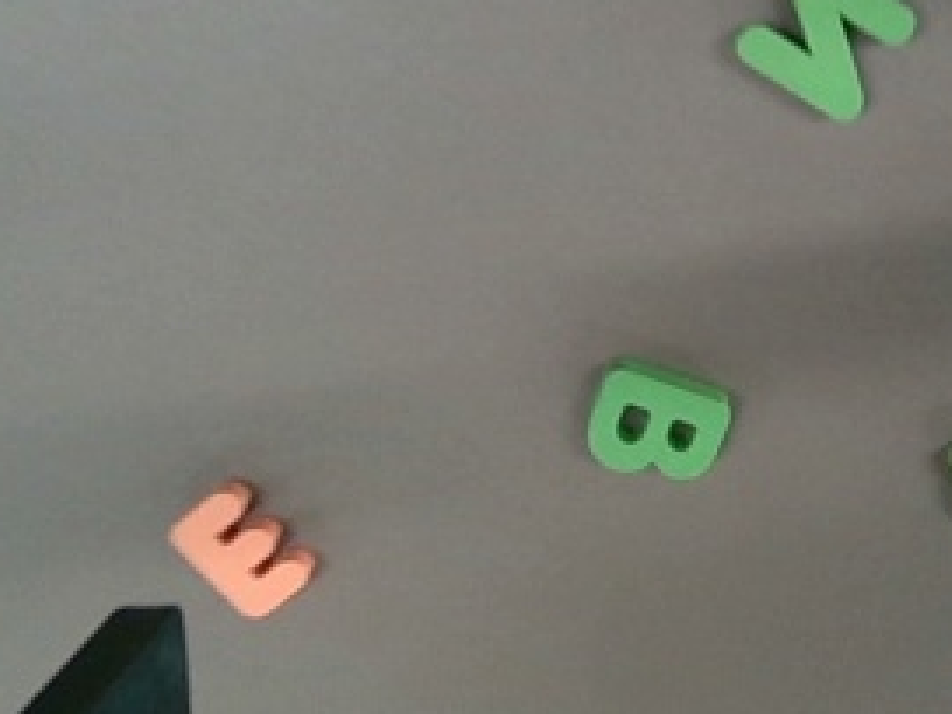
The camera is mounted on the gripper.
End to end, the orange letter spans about 33 mm.
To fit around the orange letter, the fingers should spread 23 mm.
